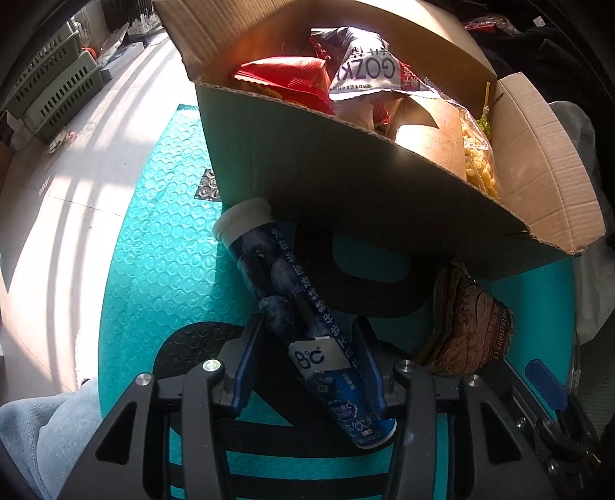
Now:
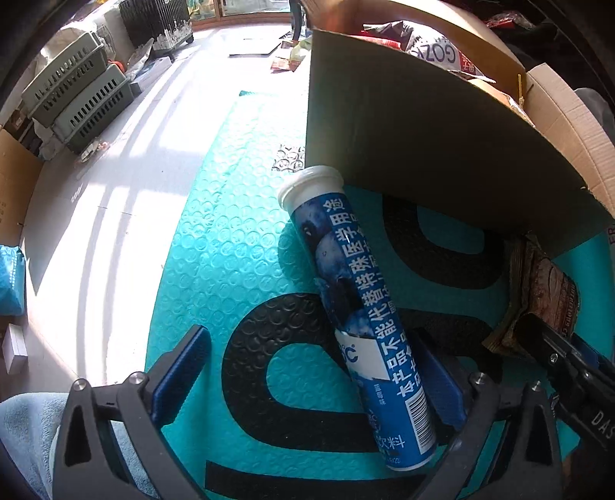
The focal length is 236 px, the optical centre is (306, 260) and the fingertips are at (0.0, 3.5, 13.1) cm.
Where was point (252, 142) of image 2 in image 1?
[180, 165]
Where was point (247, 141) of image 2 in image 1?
[176, 164]
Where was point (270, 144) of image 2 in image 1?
[196, 168]
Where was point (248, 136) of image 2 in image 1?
[177, 159]
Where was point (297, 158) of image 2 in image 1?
[217, 185]
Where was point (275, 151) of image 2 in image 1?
[200, 176]
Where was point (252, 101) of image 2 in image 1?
[187, 117]
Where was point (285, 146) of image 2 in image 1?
[209, 170]
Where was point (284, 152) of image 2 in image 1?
[208, 178]
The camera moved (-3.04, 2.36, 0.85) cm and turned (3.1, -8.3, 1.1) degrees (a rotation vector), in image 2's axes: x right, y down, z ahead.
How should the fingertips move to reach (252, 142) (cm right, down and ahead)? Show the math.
Same point in image 1: (180, 165)
Lens distortion: noticeable, but triangulation still works here
With the camera's turn undone = (180, 165) rotated by (-3.1, 8.3, -1.1) degrees = (221, 187)
Shift in y = 187 − 142 = 45 px
Pixels from centre = 187 − 260 = -73 px
Depth = (focal length × move down − pixels from centre × move ahead) ÷ shift = (236 × 2.36 − (-73) × 0.85) ÷ 45 = (556.96 − (-62.05)) ÷ 45 = 619.01 ÷ 45 = 13.8 cm
Right of the camera ≈ -3.6 cm
Down from the camera ≈ -7.7 cm
From the fingertips = (right, down, depth) − fingertips = (-3.6, -7.7, 13.8) − (0.0, 3.5, 13.1) = (-3.6, -11.2, 0.7) cm
Would the fingertips close on that exact spot? no
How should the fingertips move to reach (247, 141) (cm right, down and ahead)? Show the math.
Same point in image 1: (176, 164)
Lens distortion: noticeable, but triangulation still works here
With the camera's turn undone = (176, 164) rotated by (-3.1, 8.3, -1.1) degrees = (218, 186)
Shift in y = 186 − 141 = 45 px
Pixels from centre = 186 − 260 = -74 px
Depth = (focal length × move down − pixels from centre × move ahead) ÷ shift = (236 × 2.36 − (-74) × 0.85) ÷ 45 = (556.96 − (-62.9)) ÷ 45 = 619.86 ÷ 45 = 13.8 cm
Right of the camera ≈ -3.9 cm
Down from the camera ≈ -7.8 cm
From the fingertips = (right, down, depth) − fingertips = (-3.9, -7.8, 13.8) − (0.0, 3.5, 13.1) = (-3.9, -11.3, 0.7) cm
Would the fingertips close on that exact spot? no
